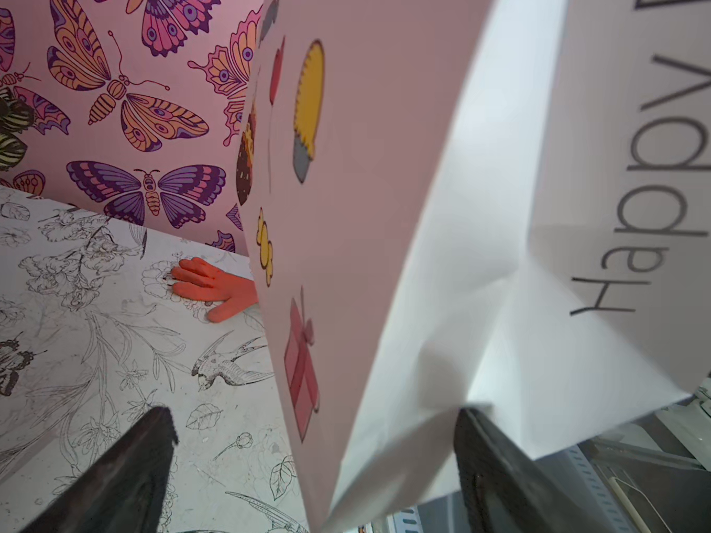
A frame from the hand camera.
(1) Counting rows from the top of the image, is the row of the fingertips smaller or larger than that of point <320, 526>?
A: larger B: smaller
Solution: B
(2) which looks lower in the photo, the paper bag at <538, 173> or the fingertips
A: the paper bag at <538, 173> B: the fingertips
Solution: B
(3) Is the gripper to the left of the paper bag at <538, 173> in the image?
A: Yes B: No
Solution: A
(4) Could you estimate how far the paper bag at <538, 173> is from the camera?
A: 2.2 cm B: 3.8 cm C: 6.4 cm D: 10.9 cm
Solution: C
